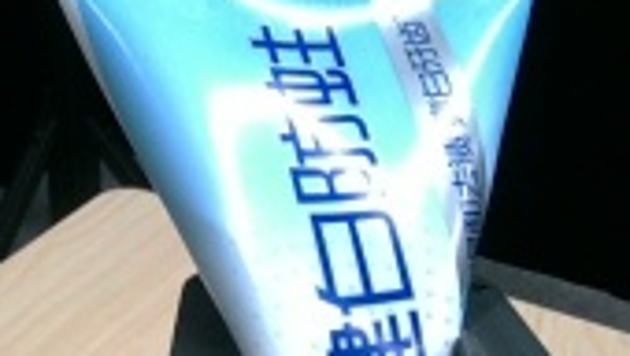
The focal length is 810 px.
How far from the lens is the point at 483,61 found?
98 millimetres

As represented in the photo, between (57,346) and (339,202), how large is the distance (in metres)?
0.368

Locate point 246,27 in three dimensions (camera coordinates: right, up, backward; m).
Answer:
(-0.008, 0.016, -0.091)

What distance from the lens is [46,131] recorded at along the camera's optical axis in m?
1.480

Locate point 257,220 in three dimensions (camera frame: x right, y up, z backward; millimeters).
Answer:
(-6, -5, -83)

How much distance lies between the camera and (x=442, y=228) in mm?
88

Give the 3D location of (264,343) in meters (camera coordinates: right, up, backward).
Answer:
(-0.005, -0.017, -0.080)

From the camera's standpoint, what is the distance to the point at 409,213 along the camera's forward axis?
0.286 ft

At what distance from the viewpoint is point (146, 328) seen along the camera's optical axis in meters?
0.439

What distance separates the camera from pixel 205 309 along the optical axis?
0.298 feet

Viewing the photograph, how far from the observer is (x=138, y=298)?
461 mm

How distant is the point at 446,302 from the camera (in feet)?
0.282

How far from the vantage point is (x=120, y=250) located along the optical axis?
0.504m

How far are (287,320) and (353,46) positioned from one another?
3.2 centimetres

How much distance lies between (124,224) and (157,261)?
5.2cm
